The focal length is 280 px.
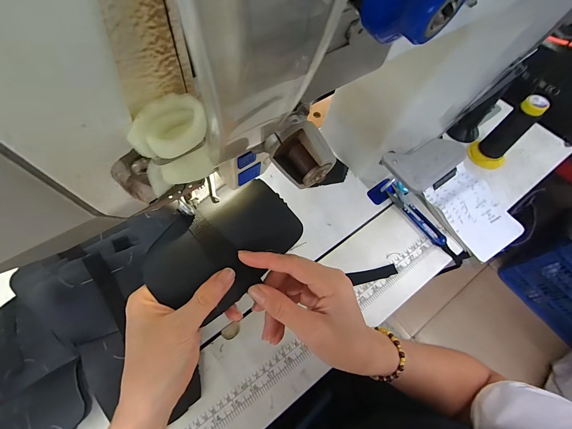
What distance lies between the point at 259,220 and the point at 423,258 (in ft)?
1.015

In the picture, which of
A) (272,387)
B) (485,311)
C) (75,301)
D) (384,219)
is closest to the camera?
(75,301)

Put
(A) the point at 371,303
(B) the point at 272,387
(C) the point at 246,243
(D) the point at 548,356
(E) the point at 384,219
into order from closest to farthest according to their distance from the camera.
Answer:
(C) the point at 246,243, (B) the point at 272,387, (A) the point at 371,303, (E) the point at 384,219, (D) the point at 548,356

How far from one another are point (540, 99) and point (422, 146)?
0.207 metres

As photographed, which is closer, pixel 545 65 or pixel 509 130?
pixel 509 130

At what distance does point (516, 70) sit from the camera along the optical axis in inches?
12.71

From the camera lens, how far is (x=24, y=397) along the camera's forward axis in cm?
31.7

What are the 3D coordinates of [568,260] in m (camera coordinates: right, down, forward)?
(1.156, 0.186, 1.149)

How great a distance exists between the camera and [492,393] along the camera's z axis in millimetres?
281

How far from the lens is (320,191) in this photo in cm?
46.1

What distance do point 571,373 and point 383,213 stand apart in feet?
4.134

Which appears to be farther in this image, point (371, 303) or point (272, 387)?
point (371, 303)

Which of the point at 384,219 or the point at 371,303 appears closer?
the point at 371,303

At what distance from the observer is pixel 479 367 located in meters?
0.337

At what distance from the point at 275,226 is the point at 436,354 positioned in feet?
0.809

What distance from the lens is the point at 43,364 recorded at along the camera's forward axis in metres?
0.334

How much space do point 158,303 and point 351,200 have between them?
0.338 metres

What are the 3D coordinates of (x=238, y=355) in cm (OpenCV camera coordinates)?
(-6.0, 17.9, 35.7)

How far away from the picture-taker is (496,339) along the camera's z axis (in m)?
1.368

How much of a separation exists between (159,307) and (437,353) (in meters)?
0.300

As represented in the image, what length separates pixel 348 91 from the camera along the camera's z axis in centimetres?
38.3

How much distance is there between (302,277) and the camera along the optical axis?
0.216 m

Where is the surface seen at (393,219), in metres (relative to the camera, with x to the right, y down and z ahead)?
(0.176, 0.009, 0.459)
